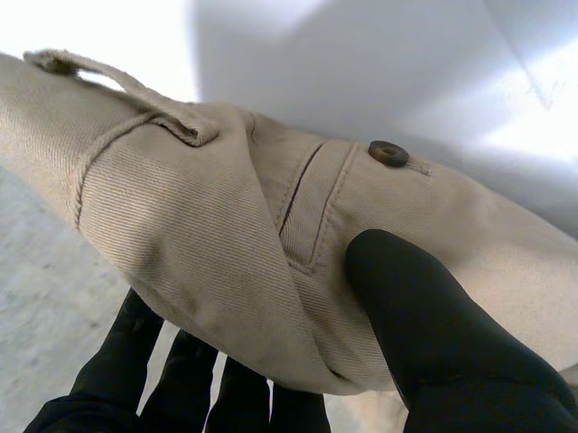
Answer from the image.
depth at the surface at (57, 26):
0.261 m
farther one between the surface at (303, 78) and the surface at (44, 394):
the surface at (44, 394)
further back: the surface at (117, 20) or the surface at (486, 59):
the surface at (117, 20)
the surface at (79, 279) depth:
0.505 m
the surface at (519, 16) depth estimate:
0.117 m
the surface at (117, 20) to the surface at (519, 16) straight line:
0.219 m
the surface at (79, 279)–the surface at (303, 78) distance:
0.480 m
